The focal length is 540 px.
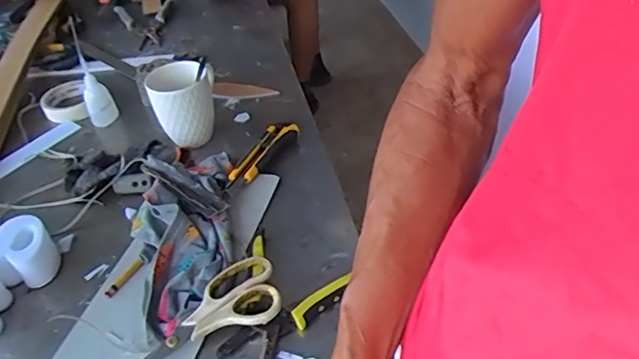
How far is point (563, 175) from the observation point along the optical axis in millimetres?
210

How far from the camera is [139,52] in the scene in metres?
1.019

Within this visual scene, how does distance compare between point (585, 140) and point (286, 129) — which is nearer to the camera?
point (585, 140)

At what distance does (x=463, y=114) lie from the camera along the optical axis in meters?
0.400

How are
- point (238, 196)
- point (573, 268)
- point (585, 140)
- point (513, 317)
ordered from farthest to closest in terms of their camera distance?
1. point (238, 196)
2. point (513, 317)
3. point (573, 268)
4. point (585, 140)

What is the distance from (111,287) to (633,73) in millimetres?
535

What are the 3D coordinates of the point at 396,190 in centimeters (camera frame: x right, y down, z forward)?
(5.5, 0.8, 38.5)

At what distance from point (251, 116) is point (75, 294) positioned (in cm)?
36.2

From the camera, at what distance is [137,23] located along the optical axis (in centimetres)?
108.6

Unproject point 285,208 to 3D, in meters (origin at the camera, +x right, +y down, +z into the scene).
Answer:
(-0.042, 0.035, 0.657)

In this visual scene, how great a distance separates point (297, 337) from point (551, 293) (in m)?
0.330

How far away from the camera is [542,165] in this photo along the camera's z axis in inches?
8.50

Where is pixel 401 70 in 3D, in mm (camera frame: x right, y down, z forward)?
(371, -494, 2447)

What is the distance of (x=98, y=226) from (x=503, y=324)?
0.548 m

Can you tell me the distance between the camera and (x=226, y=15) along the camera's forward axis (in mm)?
1126

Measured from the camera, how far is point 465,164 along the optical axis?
1.305 ft

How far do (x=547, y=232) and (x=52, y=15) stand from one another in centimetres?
111.2

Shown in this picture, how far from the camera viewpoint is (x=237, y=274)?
22.03 inches

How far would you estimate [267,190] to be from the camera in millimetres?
675

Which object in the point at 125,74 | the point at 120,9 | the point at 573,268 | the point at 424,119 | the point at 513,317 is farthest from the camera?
the point at 120,9

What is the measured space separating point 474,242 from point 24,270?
1.641 feet

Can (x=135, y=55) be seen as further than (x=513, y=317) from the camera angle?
Yes

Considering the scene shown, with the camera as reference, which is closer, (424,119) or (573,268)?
(573,268)
